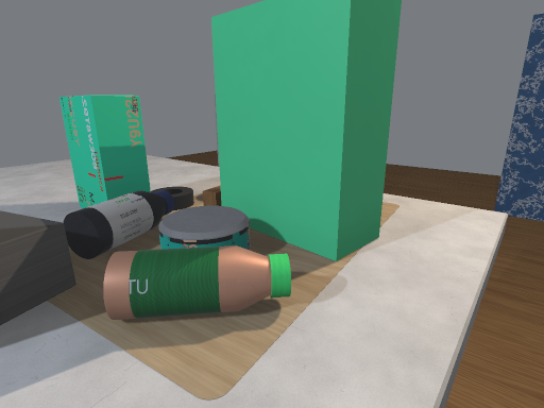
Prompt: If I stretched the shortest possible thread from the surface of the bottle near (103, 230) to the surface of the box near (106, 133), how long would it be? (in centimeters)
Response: 1.0

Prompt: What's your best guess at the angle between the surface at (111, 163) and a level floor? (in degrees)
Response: 90

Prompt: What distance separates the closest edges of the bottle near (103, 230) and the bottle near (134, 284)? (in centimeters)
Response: 7.2

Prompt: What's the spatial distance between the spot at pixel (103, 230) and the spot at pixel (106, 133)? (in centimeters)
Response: 12.6

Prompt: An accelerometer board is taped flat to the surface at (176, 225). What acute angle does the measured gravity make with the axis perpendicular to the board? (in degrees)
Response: 1

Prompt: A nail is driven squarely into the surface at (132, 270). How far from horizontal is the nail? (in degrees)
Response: 52

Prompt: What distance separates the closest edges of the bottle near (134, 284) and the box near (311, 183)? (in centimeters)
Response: 6.8

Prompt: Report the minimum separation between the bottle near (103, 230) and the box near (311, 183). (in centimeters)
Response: 5.7

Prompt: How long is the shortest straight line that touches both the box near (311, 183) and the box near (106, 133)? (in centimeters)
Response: 9.1

